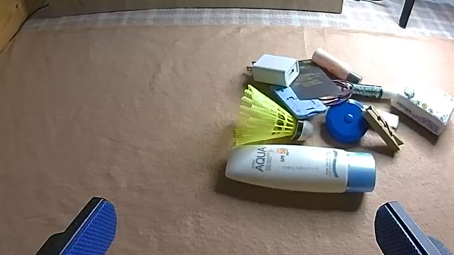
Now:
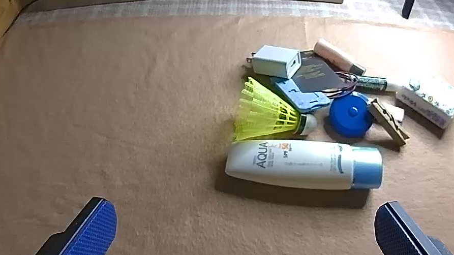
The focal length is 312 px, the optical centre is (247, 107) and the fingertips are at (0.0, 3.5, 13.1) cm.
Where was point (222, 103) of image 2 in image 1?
[224, 110]
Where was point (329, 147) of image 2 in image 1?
[325, 152]
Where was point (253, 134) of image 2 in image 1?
[252, 139]
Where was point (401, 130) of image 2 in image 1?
[396, 137]
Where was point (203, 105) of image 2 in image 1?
[206, 111]
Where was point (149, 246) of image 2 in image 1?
[152, 245]
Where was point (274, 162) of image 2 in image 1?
[272, 166]
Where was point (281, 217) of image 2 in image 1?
[281, 219]
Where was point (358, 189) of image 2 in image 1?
[353, 192]
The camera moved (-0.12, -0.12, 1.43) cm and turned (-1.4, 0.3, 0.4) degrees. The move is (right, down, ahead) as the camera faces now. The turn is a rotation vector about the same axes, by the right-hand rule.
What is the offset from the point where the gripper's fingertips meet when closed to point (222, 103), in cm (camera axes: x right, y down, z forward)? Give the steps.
In image 1: (224, 110)
Lens distortion: small
With the camera's turn undone = (224, 110) rotated by (1.4, -0.3, -0.4) degrees = (222, 103)
Shift in x = 222 - 222 = 0 px, too small to triangulate
Depth ≈ 35.0 cm
Right of the camera = (x - centre x) * depth / focal length = (222 - 247) * 35.0 / 312 = -2.8 cm
Down from the camera = (y - centre y) * depth / focal length = (103 - 107) * 35.0 / 312 = -0.4 cm
Offset = (right, down, depth) - fingertips = (-2.8, -0.4, 35.0) - (0.0, 3.5, 13.1) = (-2.8, -3.9, 21.9) cm
Would the fingertips close on that exact spot? no
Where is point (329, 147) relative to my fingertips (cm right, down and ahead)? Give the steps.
In image 1: (325, 152)
Lens distortion: small
With the camera's turn undone = (325, 152) rotated by (1.4, -0.3, -0.4) degrees = (323, 144)
Shift in x = 323 - 329 = -6 px, too small to triangulate
Depth ≈ 28.5 cm
Right of the camera ≈ 7.7 cm
Down from the camera ≈ 3.8 cm
Offset = (right, down, depth) - fingertips = (7.7, 3.8, 28.5) - (0.0, 3.5, 13.1) = (7.7, 0.3, 15.4) cm
Would the fingertips close on that exact spot? no
